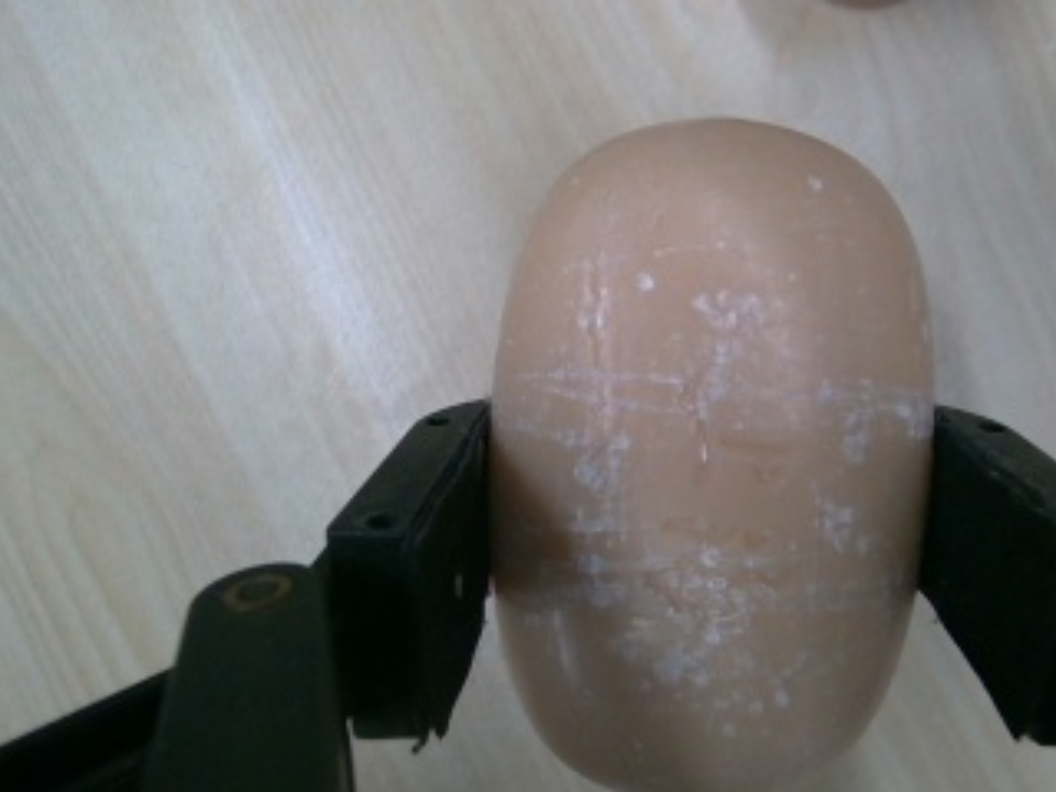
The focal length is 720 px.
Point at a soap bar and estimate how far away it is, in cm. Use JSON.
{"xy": [714, 404], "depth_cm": 7.4}
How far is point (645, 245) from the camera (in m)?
0.075
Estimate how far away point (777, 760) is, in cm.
7.8
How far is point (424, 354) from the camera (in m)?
0.149
